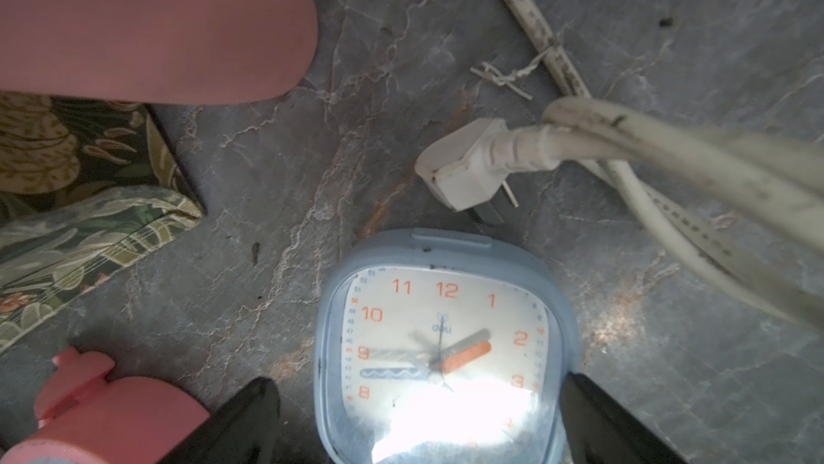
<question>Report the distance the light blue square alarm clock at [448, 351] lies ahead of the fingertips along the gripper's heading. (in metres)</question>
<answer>0.015 metres</answer>
